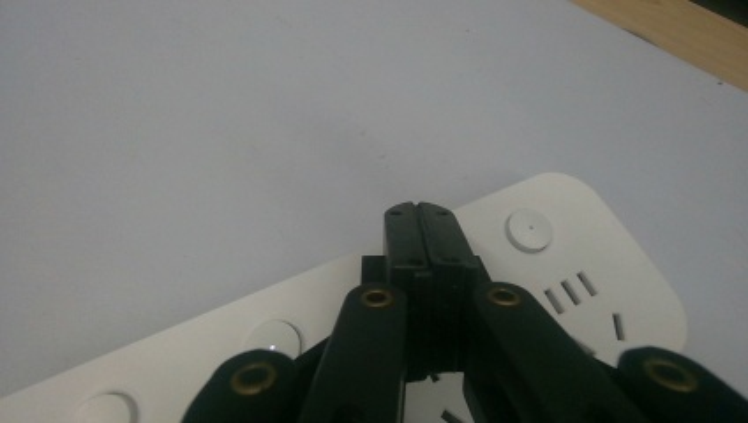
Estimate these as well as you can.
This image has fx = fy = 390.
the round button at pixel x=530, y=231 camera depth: 120 millimeters
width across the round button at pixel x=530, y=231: 15 millimeters
